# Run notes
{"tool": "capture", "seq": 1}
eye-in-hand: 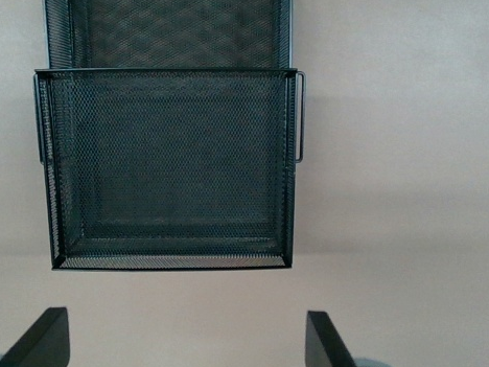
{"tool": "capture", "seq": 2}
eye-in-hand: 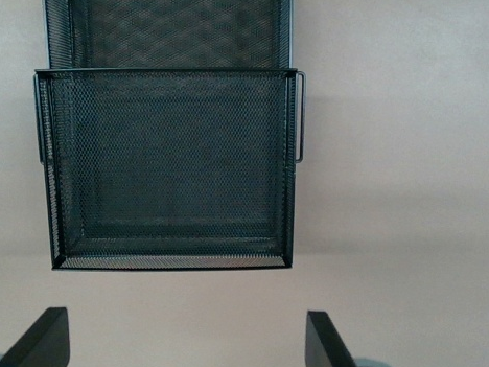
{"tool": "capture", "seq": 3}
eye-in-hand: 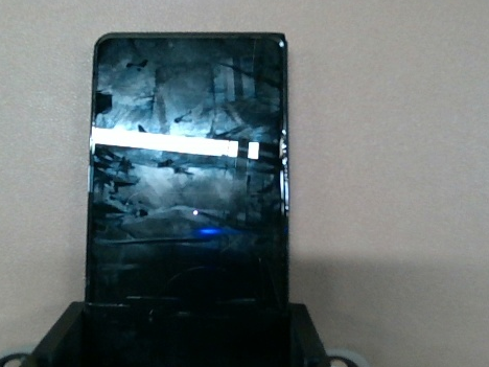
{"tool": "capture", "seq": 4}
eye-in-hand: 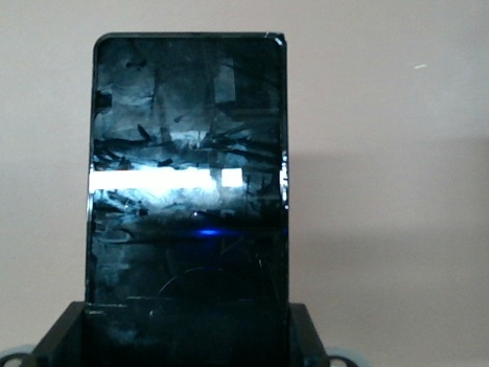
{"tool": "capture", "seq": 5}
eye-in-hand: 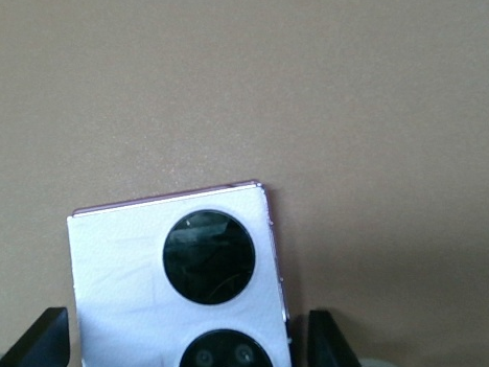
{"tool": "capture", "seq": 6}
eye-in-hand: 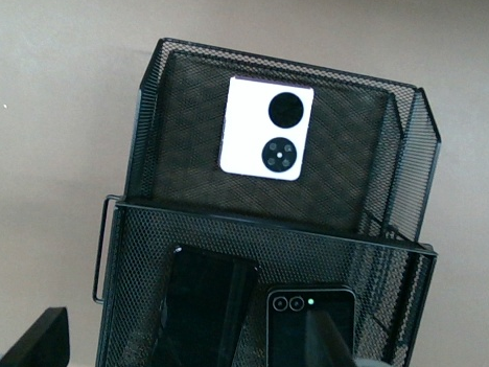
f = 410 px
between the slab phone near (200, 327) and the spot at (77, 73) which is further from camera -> The more distant is the spot at (77, 73).
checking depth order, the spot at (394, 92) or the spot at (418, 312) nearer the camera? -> The spot at (418, 312) is in front.
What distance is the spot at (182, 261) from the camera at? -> Depth: 32.2 centimetres.
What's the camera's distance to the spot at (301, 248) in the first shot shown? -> Approximately 57.9 centimetres.
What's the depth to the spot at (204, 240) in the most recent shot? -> It's roughly 32.7 centimetres from the lens.
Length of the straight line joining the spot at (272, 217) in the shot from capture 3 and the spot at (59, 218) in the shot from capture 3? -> About 8.1 centimetres.
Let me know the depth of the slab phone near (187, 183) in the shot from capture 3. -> The camera is 13.9 centimetres from the slab phone near (187, 183) in the shot from capture 3.
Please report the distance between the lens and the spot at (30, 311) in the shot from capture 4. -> It's 37.3 centimetres away.
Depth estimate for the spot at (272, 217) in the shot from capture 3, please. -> 14.0 centimetres.
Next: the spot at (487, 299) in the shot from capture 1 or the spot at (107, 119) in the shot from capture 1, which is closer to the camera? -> The spot at (107, 119) in the shot from capture 1, by the look of it.
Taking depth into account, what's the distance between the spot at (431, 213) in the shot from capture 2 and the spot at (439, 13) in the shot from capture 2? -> Roughly 26.9 centimetres in a straight line.
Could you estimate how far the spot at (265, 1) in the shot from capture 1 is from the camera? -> About 51.0 centimetres.
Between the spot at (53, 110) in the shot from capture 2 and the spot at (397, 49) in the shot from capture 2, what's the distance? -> Around 43.1 centimetres, point to point.
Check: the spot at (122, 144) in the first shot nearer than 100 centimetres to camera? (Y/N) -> Y
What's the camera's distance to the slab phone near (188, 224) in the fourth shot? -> It's 13.9 centimetres away.
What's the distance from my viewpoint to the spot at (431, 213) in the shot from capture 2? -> Close to 58.5 centimetres.
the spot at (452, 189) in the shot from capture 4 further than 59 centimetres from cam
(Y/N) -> N
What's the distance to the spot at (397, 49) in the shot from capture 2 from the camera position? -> 53.7 centimetres from the camera.
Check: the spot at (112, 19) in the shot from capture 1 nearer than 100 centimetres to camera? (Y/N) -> Y
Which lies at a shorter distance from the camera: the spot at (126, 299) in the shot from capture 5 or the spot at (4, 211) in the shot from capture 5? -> the spot at (126, 299) in the shot from capture 5
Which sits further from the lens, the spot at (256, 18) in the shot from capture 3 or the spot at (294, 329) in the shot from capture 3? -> It's the spot at (256, 18) in the shot from capture 3.
